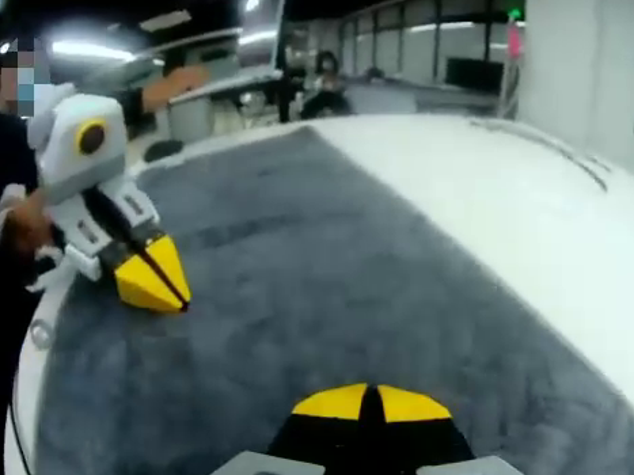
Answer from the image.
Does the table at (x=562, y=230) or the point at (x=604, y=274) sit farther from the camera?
It would be the table at (x=562, y=230).
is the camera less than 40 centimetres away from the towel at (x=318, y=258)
yes
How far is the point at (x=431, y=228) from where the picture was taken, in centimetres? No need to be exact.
22 centimetres.
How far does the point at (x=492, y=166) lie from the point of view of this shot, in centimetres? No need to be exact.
Depth: 37 centimetres.
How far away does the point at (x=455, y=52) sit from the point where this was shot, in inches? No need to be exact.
About 129 inches from the camera.
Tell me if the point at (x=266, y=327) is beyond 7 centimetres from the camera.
yes
